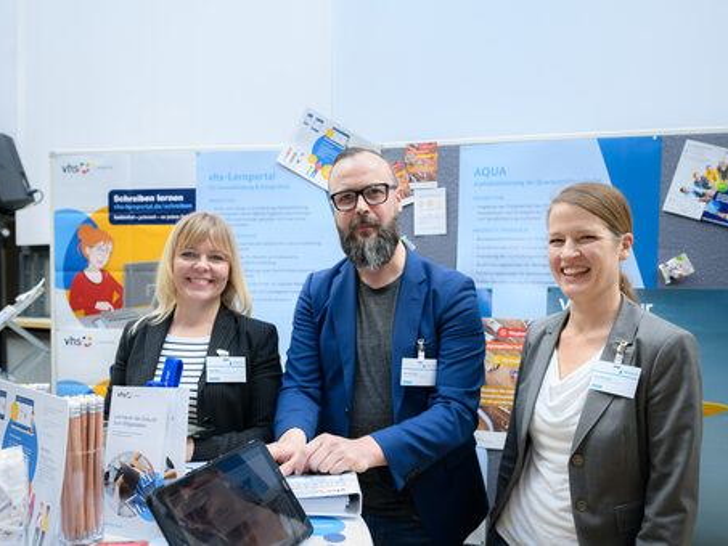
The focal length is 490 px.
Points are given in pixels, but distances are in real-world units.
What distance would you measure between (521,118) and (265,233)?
4.71ft

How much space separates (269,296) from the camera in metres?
2.38

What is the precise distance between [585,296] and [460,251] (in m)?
1.05

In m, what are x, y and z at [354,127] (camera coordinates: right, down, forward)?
(-0.05, -0.83, 2.81)

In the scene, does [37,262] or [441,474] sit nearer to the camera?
[441,474]

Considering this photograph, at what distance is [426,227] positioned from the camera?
7.16 ft

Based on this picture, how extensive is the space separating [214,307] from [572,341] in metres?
1.04

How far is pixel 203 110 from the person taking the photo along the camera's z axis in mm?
3092

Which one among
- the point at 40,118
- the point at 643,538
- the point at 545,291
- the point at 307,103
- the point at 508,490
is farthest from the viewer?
the point at 40,118

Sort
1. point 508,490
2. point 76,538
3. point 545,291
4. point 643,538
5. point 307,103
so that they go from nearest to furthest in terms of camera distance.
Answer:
point 76,538, point 643,538, point 508,490, point 545,291, point 307,103

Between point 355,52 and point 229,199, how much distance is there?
3.77 ft

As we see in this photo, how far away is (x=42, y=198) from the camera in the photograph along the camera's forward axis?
11.1 feet

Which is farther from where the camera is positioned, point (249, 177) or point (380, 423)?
point (249, 177)

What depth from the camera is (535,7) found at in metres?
2.48

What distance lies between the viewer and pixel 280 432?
1.24m

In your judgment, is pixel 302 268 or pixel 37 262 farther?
pixel 37 262

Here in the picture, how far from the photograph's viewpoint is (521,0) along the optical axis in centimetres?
251

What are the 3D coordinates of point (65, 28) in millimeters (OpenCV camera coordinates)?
(-2037, -1673, 3377)

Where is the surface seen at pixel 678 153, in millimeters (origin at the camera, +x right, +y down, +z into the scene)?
(1248, -474, 1921)

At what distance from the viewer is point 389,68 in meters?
2.73

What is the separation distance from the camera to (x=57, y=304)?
8.50ft

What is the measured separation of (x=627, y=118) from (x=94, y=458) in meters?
2.55

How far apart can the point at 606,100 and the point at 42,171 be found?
358 cm
